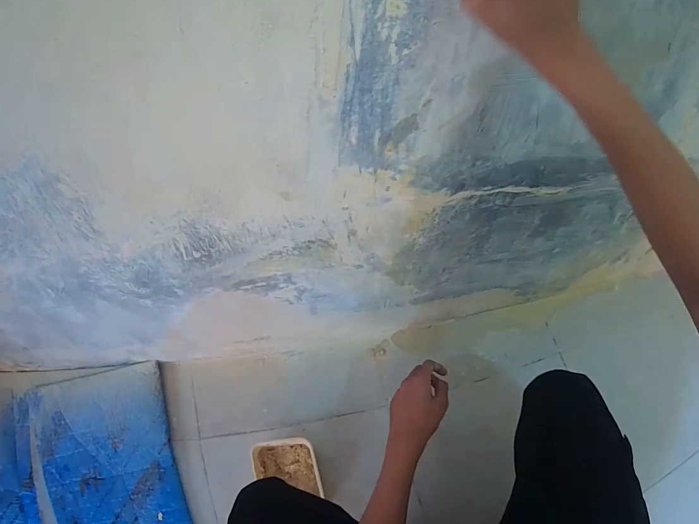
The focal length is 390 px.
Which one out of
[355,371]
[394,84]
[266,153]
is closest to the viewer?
[394,84]

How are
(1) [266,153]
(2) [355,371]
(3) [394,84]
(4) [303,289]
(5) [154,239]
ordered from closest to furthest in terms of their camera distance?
(3) [394,84], (1) [266,153], (5) [154,239], (4) [303,289], (2) [355,371]

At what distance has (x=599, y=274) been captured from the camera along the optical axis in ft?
2.547

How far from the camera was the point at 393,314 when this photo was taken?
0.744 meters

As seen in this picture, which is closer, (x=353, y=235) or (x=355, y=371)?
(x=353, y=235)

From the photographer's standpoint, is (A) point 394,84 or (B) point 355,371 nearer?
(A) point 394,84

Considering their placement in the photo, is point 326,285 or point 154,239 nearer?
point 154,239

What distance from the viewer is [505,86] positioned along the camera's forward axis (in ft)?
1.106

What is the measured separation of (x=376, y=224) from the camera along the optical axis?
0.503 m

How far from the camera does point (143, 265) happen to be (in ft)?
1.598

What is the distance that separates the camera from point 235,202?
1.393 feet

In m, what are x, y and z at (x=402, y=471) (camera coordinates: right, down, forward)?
(0.054, 0.259, 0.430)

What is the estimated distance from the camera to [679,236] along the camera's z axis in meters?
0.215

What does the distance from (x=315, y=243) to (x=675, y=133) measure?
1.808 feet

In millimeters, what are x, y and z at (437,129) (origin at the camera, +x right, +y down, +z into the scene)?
(88, -137, 378)

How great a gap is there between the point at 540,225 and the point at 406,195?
25.5 cm

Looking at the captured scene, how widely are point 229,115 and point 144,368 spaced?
0.655 meters

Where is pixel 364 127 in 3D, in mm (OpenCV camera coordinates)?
(11, -131, 365)

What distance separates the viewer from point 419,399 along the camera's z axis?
0.496 metres

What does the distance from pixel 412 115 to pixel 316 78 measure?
106 mm

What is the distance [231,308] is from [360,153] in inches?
15.11

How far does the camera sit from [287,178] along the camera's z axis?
407mm

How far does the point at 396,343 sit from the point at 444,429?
20.8cm
